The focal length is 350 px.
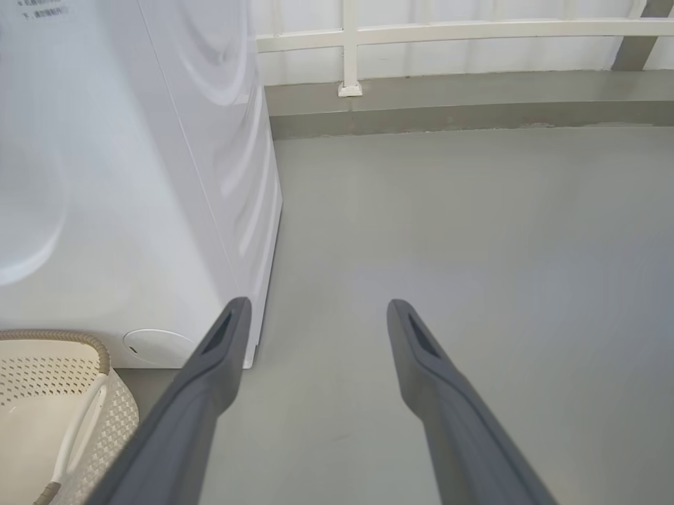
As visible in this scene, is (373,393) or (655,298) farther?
(655,298)

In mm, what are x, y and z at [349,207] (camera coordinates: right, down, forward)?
(30, -103, 785)

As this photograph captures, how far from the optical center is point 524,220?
2.378 ft

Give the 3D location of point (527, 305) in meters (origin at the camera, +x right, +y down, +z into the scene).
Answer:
(0.302, 0.084, 0.566)

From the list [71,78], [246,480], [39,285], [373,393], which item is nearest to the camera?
[71,78]

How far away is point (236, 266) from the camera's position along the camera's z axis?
1.404 ft

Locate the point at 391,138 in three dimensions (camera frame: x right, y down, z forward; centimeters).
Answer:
(16.3, -34.1, 103.7)

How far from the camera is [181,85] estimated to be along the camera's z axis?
0.937ft

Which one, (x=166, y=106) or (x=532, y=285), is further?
(x=532, y=285)

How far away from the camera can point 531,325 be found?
53.6 cm

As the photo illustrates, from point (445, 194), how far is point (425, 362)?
77.5cm

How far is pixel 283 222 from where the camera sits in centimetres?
75.2

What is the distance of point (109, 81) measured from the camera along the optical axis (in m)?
0.203

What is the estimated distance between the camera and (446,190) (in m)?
0.818

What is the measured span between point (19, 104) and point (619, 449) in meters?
0.678

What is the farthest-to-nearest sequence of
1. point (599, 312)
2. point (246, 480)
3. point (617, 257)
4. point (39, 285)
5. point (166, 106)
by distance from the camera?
point (617, 257)
point (599, 312)
point (246, 480)
point (39, 285)
point (166, 106)

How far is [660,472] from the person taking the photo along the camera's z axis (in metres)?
0.385

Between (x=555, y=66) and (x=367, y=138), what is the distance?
63.8cm

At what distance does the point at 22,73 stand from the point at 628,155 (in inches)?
46.57

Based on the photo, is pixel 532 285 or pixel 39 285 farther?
pixel 532 285

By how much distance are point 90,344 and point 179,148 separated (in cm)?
27.2

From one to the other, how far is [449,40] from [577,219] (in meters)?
0.587

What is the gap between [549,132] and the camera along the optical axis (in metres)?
1.009
